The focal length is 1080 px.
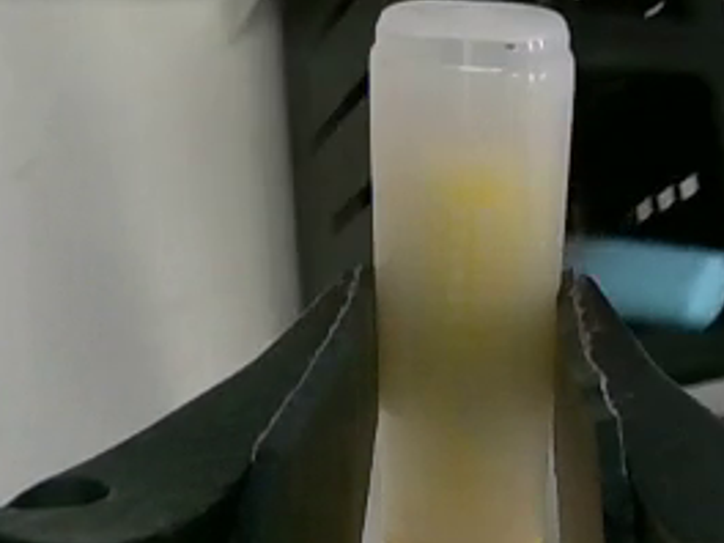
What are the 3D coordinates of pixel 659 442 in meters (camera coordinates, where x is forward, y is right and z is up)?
(0.087, 0.024, -0.014)

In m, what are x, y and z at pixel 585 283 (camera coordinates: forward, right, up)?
(0.138, 0.029, -0.002)

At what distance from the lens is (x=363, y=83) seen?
319mm

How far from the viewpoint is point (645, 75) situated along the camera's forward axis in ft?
0.988

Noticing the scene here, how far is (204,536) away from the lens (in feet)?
0.216

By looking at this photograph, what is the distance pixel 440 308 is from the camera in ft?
0.455

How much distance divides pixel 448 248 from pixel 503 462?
0.032m

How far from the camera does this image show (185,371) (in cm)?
36.9

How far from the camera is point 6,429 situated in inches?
13.72

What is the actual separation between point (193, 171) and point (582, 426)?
30.5 centimetres

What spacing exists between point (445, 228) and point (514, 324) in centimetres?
1.6

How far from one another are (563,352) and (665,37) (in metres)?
0.210

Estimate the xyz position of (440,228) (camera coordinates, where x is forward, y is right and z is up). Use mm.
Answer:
(135, 10, 5)

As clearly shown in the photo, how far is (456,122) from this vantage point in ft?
0.423

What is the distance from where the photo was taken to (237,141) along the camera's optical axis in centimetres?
39.3

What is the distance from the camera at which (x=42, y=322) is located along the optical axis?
0.358m

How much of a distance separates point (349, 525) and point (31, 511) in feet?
0.151

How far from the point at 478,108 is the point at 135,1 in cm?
29.1
